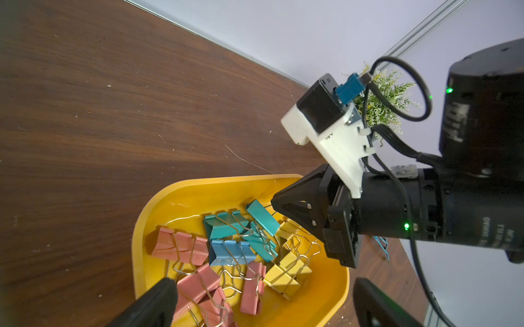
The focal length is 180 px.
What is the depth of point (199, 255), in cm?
19.2
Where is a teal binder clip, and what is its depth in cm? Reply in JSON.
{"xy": [224, 224], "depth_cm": 22.2}
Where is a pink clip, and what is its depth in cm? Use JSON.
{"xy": [164, 251], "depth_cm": 18.1}
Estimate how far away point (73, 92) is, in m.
0.20
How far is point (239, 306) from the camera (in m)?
0.21
